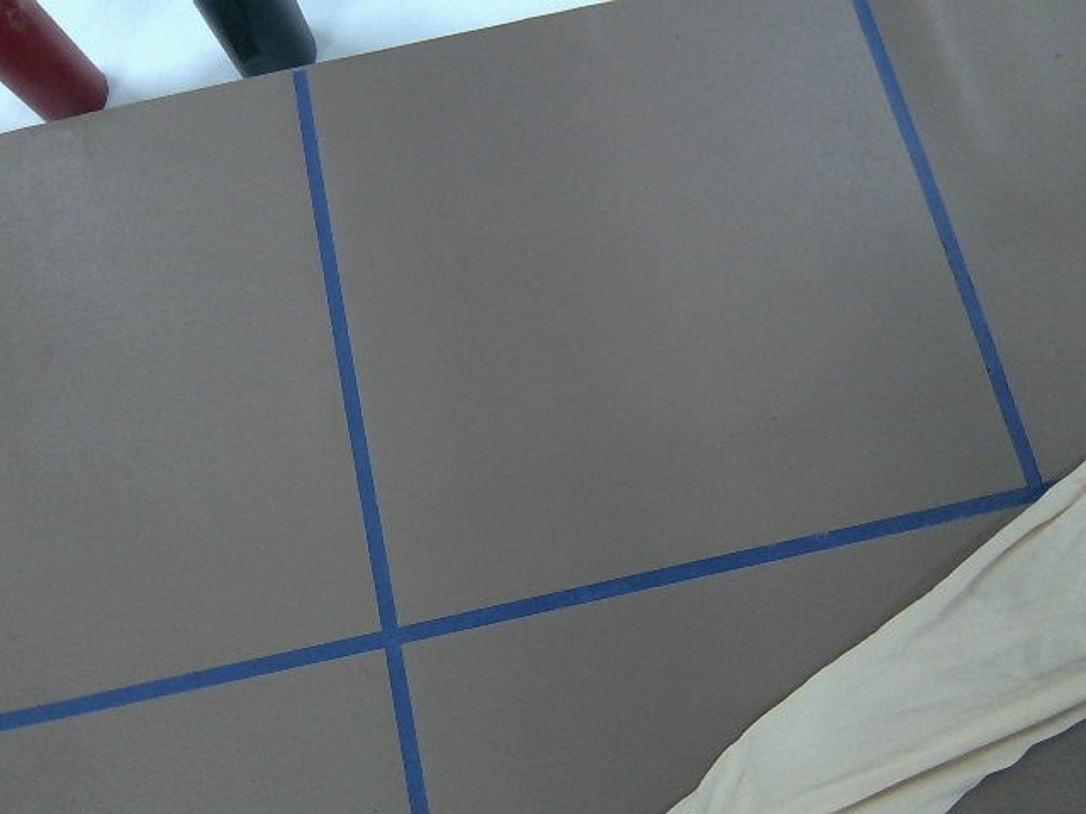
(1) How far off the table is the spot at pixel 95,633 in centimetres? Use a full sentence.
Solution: The spot at pixel 95,633 is 0.0 cm above the table.
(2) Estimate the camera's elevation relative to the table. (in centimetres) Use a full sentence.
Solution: The camera is 48.3 cm above the table.
